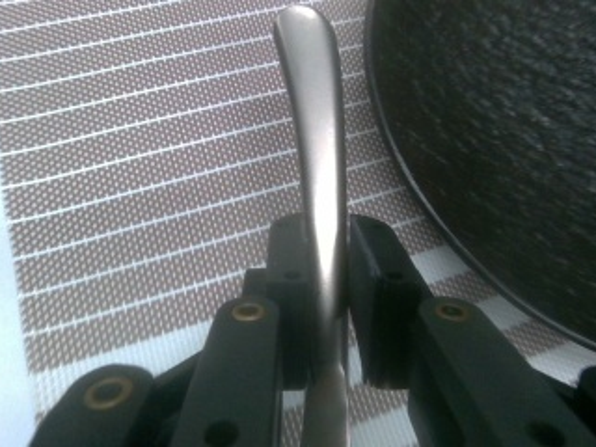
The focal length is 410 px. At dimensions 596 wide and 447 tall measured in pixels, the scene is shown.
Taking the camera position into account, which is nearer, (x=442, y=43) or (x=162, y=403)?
(x=162, y=403)

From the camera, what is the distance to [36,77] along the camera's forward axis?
14.5cm

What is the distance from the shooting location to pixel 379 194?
148mm

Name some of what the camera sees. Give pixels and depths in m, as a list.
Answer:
- plate (546, 159): 0.144 m
- thin metal handle (315, 168): 0.095 m
- mat (153, 159): 0.142 m

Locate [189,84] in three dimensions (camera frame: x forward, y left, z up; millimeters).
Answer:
(151, 41, 52)

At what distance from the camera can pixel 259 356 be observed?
0.061 metres

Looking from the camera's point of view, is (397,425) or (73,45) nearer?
(397,425)

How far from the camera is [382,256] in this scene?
0.084 metres

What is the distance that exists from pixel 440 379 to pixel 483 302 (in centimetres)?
9.1

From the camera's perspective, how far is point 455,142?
139 mm

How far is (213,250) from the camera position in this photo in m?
0.135

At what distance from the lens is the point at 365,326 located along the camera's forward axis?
8.1cm

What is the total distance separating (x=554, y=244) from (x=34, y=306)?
16.6 centimetres

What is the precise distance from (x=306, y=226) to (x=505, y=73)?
0.113m

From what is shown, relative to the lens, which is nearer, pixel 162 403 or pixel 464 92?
pixel 162 403

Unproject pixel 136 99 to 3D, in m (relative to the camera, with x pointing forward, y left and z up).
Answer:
(0.147, 0.059, 0.046)

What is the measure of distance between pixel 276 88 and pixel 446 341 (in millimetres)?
119

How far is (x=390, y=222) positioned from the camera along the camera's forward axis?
0.146 m
